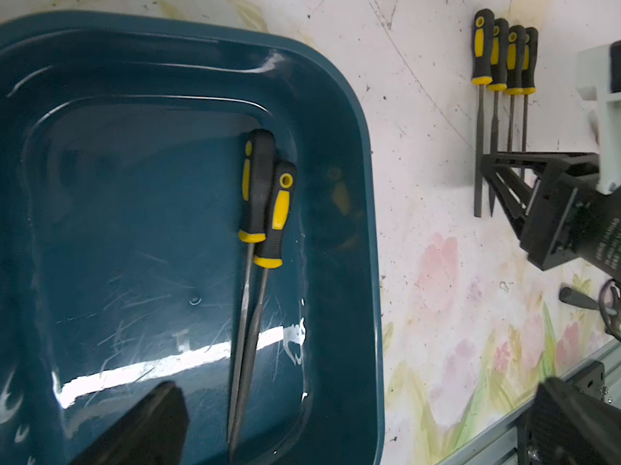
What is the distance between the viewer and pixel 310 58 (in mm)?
170

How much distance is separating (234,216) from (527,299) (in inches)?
13.51

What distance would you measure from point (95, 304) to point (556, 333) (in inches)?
18.79

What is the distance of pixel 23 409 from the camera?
0.184 meters

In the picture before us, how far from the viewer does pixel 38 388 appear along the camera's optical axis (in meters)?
0.194

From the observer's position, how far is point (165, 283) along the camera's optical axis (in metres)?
0.217

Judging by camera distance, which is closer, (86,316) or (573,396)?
(573,396)

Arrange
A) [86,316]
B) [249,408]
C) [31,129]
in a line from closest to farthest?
[31,129] < [86,316] < [249,408]

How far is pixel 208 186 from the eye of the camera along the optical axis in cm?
22.0

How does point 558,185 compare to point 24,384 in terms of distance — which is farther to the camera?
point 558,185

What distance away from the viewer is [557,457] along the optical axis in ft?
0.276

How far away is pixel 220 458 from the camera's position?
24.6cm

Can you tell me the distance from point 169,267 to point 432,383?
0.247 meters

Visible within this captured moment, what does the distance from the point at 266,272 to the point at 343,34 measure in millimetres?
163

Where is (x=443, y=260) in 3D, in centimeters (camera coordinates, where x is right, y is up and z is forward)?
(12.2, -2.3, 32.4)

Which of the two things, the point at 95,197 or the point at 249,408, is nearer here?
the point at 95,197

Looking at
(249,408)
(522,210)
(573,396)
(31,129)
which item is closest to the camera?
(573,396)

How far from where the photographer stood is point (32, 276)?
0.613 feet

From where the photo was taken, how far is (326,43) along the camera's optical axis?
245mm

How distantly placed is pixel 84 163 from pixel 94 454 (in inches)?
5.82

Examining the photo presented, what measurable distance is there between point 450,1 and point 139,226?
0.293m

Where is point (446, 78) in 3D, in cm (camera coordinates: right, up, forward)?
(12.1, 12.8, 30.1)

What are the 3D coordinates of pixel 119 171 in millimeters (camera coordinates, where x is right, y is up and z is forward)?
(-94, 30, 198)
